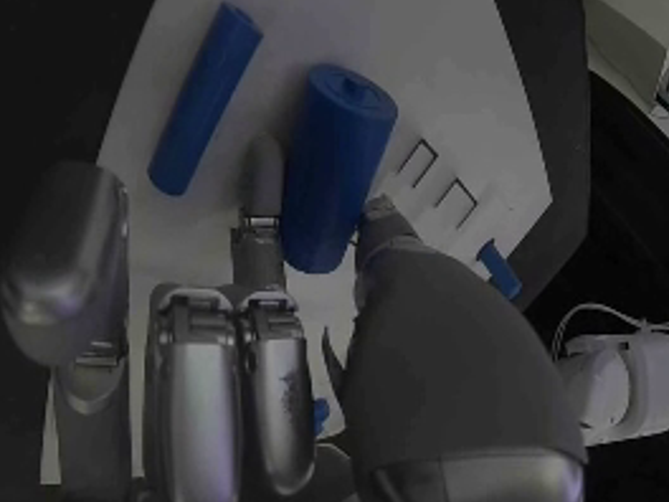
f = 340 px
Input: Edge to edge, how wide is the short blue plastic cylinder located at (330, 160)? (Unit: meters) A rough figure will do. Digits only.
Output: 0.03
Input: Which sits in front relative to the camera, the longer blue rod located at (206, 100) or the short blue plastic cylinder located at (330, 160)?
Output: longer blue rod
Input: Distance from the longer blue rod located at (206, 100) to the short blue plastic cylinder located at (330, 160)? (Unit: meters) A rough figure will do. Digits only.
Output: 0.04
